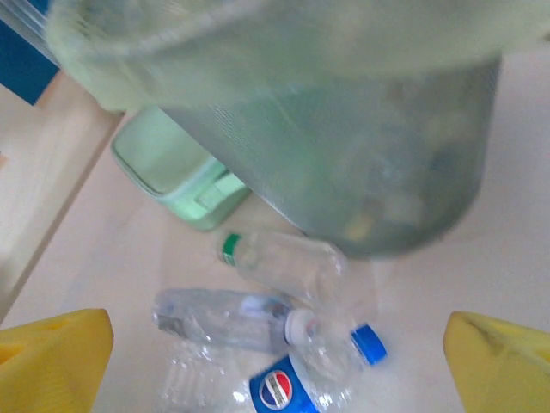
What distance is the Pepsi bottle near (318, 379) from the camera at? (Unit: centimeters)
Looks like 26.3 centimeters.
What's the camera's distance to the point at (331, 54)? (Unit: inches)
Around 4.5 inches.
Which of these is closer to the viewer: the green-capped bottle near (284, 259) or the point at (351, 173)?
The point at (351, 173) is in front.
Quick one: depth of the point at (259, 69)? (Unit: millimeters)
It's 121 millimeters away.
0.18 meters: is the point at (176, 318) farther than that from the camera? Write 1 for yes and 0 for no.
1
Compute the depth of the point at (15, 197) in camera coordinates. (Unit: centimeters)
Close to 63.6 centimeters.
